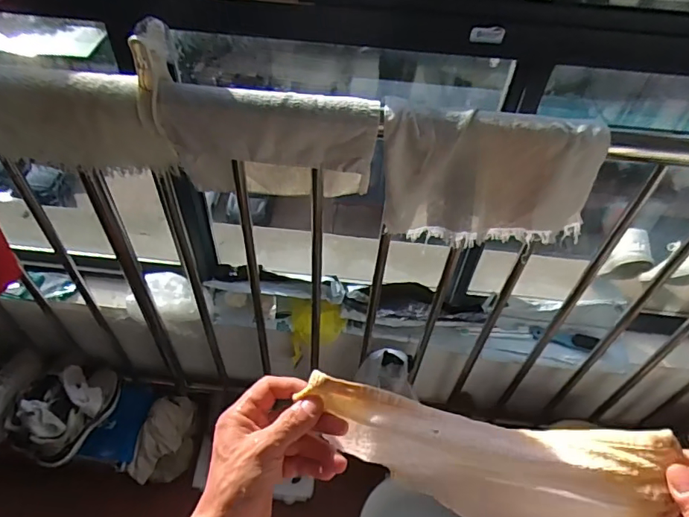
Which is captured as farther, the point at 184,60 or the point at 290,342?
the point at 290,342

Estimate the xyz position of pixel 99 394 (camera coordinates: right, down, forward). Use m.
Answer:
(-0.656, 0.364, 1.336)

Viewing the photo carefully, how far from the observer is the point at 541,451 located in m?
0.401

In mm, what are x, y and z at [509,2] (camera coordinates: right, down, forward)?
(243, -377, 736)

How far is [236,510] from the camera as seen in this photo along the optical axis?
0.371m

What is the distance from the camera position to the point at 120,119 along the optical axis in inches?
28.58

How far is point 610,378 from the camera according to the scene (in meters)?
1.294

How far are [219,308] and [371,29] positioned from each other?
2.505ft

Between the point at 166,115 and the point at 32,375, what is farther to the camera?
the point at 32,375

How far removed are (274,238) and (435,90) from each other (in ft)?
1.819

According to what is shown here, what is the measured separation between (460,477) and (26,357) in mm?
1268

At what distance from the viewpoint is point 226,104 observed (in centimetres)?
68.8

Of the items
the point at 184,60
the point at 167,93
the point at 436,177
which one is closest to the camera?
the point at 167,93

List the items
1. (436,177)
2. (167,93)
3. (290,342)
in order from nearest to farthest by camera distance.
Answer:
(167,93)
(436,177)
(290,342)

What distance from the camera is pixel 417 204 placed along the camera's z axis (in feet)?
2.618

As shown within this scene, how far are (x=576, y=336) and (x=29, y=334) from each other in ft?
4.626

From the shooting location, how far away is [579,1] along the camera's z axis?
0.728 m

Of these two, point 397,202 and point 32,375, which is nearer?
point 397,202

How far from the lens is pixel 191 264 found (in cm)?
101.4

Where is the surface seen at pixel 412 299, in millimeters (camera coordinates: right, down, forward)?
(171, 102, 1256)

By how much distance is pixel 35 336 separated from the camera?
131.8 centimetres

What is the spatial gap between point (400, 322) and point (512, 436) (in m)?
0.805

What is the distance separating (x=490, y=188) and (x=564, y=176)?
10.5 cm
